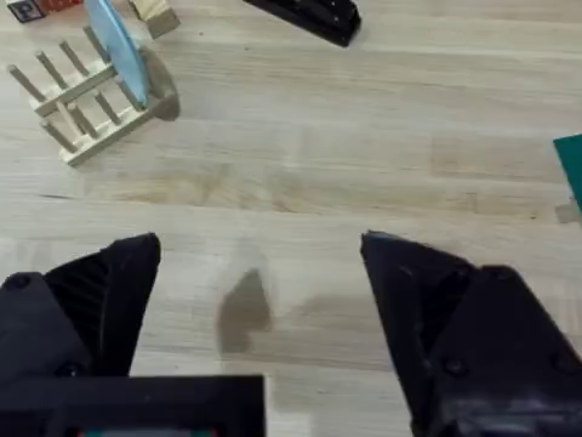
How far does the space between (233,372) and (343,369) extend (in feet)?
0.316

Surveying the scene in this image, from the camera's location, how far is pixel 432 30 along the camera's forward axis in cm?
48.0

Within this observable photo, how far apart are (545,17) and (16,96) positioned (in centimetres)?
56.6

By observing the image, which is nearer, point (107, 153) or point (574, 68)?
point (107, 153)

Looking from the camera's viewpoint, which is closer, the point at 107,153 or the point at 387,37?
the point at 107,153

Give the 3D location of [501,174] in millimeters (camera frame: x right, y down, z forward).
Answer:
(201, -43, 442)

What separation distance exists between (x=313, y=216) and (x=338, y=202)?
0.029 meters

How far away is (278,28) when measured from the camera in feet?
1.559

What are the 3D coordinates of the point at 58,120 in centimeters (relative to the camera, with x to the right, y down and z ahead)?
(-24.1, -10.1, 44.2)

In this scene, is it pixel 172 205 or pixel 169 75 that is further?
pixel 169 75

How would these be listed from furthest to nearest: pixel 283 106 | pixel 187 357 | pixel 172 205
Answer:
pixel 283 106 → pixel 172 205 → pixel 187 357

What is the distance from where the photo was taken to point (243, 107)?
451 mm

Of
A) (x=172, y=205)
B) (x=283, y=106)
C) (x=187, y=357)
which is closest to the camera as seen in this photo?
(x=187, y=357)

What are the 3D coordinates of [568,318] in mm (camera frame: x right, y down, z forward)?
(243, 88, 411)

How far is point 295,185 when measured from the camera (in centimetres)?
43.3

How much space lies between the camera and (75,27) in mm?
469

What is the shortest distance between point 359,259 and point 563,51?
0.309 meters

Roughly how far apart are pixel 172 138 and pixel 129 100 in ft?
0.187

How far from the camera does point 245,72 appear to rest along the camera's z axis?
0.461 m

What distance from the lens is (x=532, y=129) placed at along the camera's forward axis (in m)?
0.455

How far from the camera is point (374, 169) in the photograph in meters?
0.439

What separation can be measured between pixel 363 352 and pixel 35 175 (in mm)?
358

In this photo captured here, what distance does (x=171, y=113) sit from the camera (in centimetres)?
44.7
